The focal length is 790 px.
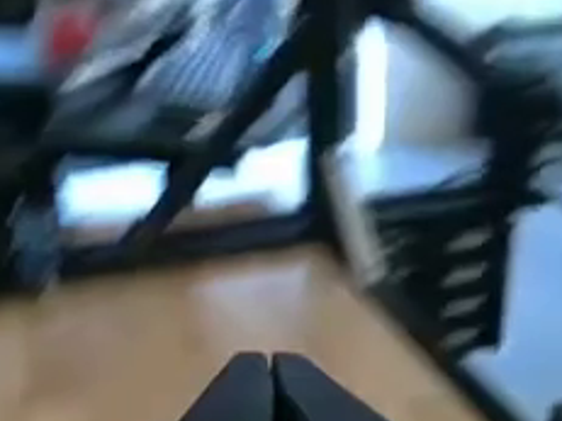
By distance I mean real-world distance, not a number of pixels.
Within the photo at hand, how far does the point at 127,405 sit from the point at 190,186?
1.113 ft

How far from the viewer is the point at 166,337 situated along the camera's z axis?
27.53 inches

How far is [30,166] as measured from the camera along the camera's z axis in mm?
791

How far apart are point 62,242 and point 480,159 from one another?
0.501m

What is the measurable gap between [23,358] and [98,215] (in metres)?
0.233

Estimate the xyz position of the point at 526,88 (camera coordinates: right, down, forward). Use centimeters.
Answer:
(27.2, -13.5, 92.4)

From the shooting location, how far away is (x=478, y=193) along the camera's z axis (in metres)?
0.956

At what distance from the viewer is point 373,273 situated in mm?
798

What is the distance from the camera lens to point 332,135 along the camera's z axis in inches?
33.89

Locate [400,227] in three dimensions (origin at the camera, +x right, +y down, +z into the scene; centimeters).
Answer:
(13.5, 2.1, 93.3)

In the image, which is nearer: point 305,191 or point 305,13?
point 305,13

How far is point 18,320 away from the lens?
0.735m

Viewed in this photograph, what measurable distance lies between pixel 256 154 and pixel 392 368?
1.147 feet

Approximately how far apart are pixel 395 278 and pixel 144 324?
1.132 feet

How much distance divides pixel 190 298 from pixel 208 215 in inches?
6.57

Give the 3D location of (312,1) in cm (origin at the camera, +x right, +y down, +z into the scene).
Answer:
(2.9, -21.0, 81.5)

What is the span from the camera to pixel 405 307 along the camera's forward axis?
2.411 feet

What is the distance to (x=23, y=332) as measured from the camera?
2.331 ft

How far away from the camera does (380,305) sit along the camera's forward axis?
0.741 metres
